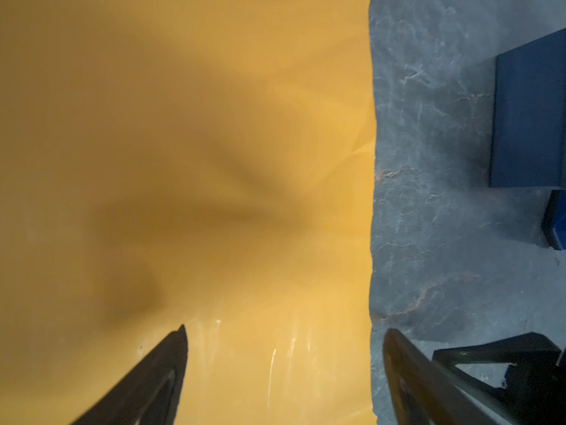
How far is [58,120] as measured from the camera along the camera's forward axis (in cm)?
9.0

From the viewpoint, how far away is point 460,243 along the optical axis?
0.235 meters

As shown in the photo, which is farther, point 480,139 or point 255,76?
point 480,139

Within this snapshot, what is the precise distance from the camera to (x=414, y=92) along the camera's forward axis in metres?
0.188

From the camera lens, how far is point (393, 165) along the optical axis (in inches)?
7.13

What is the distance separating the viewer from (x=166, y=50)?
105mm

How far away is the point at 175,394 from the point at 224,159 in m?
0.094

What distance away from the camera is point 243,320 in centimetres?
13.2

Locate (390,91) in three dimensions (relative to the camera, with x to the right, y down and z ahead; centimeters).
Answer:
(7.8, -8.2, 17.5)

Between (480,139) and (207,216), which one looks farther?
(480,139)

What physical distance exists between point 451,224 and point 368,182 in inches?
4.51

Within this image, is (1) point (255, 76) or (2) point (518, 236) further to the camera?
(2) point (518, 236)

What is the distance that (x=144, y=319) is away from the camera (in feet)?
0.357

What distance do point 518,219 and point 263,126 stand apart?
344 mm

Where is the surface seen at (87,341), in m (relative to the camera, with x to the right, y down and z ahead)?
(-0.082, 0.050, 0.099)

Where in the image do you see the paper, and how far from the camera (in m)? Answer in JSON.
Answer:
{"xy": [155, 147], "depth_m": 0.106}

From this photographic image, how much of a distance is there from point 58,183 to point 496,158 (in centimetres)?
34.6

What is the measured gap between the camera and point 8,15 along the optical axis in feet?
0.267
